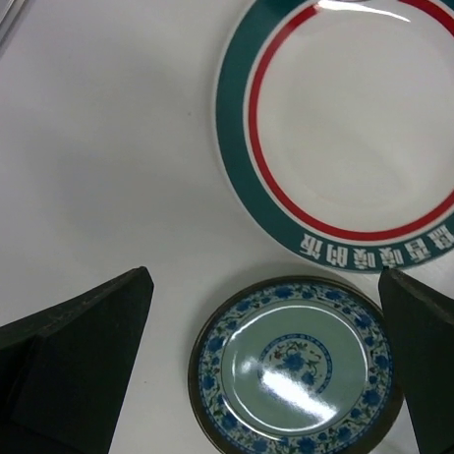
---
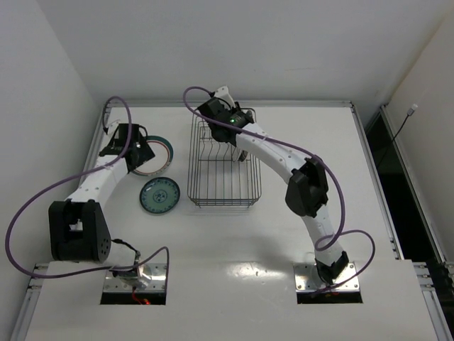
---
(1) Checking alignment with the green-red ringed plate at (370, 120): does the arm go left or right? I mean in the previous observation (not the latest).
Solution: Right.
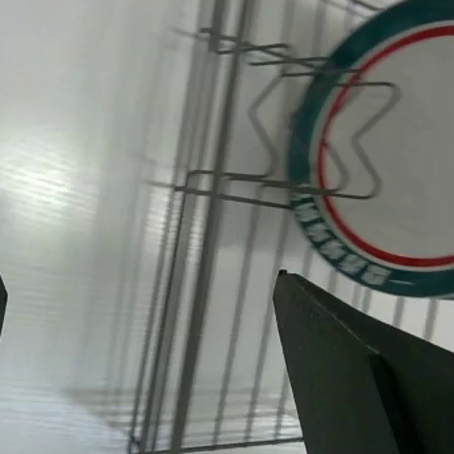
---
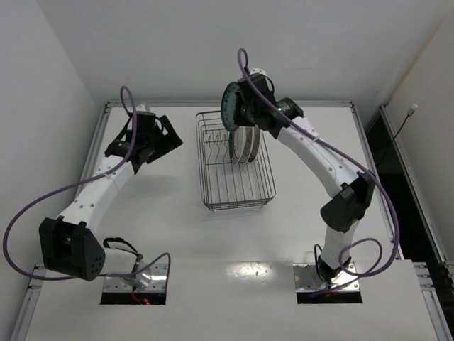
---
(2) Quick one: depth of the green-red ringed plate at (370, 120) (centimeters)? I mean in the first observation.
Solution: 25.5 centimetres.
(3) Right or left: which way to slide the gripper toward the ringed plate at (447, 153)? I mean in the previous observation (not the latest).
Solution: Right.
